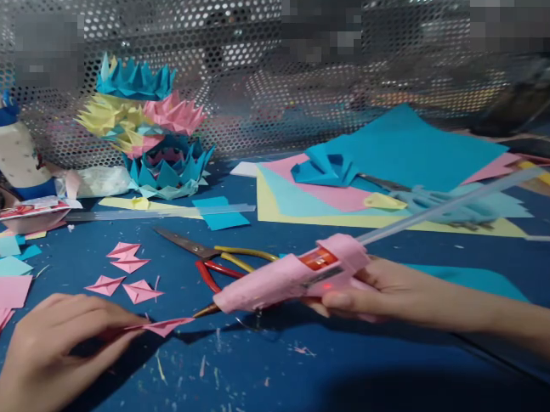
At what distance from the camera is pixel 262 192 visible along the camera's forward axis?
48.1 centimetres

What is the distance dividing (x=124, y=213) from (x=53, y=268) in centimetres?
15.6

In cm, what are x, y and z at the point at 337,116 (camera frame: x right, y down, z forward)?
(12.9, -28.0, 80.2)

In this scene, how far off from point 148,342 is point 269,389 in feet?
0.347

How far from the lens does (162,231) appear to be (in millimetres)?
345

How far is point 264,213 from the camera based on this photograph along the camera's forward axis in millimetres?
427

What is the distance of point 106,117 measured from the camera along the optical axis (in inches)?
13.35

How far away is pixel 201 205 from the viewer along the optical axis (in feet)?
1.381

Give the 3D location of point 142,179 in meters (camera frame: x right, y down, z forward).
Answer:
(-0.199, -0.063, 0.395)

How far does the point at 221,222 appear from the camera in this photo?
386mm

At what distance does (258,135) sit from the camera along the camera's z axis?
2.196 feet

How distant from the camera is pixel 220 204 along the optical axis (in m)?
0.433

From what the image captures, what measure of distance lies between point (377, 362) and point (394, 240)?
19.7 centimetres

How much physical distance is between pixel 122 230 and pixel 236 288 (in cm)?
24.0

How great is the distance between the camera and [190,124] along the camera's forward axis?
406 millimetres

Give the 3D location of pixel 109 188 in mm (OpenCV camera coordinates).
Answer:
(-267, -47, 398)
